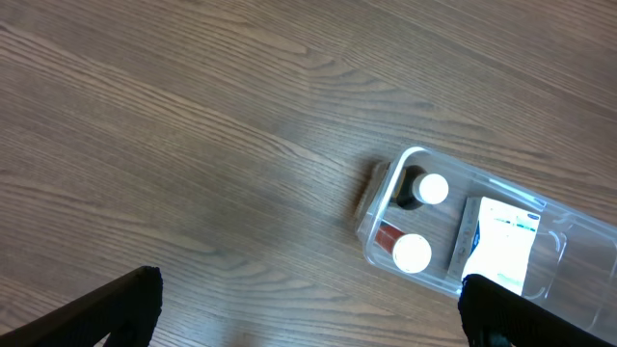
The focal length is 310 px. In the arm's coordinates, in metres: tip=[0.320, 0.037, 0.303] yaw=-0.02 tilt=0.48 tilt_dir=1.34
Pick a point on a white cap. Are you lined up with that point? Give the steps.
White cap: pixel (429, 188)
Where the gripper would land: (282, 203)
Gap right in the picture: about 0.138 m
Gap up in the picture: about 0.025 m
Picture right, in the arm's axes = (cos(yaw), sin(yaw)) = (cos(-0.02), sin(-0.02)) = (1.000, -0.020)
Picture up, in the arm's axes = (-sin(yaw), cos(yaw)) = (0.020, 1.000)
Move = gap right * picture right + gap up * picture up = 0.138 * (1.000, -0.020) + 0.025 * (0.020, 1.000) = (0.139, 0.022) m
New position = tip + move = (0.320, 0.037) + (0.139, 0.022) = (0.459, 0.059) m
Length of the move = sqrt(0.139^2 + 0.022^2) = 0.141 m
Lined up (within 0.02 m)? 0.141 >= 0.02, so no
